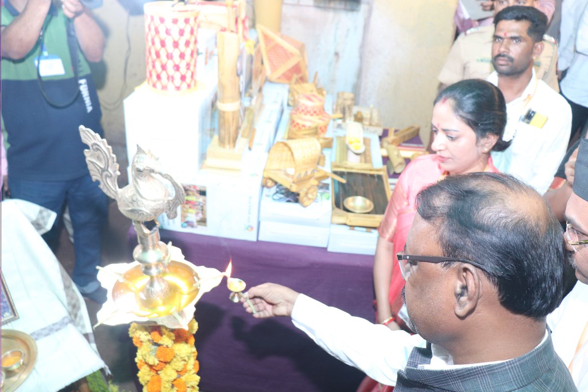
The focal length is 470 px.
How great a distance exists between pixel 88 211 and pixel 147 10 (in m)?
1.47

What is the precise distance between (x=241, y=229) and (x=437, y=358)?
1.36 metres

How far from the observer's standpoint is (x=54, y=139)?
267 cm

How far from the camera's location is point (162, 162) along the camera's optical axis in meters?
2.30

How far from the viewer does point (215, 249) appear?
7.91ft

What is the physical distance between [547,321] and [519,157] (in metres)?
1.35

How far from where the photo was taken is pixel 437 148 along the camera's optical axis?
198cm

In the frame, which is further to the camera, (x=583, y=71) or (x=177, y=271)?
(x=583, y=71)

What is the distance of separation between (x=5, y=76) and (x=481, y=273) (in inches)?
100

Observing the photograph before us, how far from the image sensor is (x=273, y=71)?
3688 mm

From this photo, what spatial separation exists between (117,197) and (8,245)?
1.16 m

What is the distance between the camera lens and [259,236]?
8.03 ft

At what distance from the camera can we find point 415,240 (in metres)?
1.06

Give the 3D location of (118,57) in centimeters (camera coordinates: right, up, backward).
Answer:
(-173, 137, -459)

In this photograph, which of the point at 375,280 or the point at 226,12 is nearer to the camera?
the point at 375,280

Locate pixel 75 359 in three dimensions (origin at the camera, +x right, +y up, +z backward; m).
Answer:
(-0.82, -0.61, -1.74)

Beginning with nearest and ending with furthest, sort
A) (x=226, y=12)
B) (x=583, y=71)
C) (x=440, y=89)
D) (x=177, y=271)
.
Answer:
(x=177, y=271)
(x=226, y=12)
(x=583, y=71)
(x=440, y=89)

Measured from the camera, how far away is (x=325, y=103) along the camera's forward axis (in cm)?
383

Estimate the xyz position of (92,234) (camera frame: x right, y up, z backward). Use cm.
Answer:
(-132, -25, -305)

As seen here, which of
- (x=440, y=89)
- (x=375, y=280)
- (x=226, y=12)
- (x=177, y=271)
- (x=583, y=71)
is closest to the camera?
(x=177, y=271)

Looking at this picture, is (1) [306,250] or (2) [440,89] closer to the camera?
(1) [306,250]

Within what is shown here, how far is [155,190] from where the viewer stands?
1.20 meters

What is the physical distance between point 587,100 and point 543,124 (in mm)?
1315
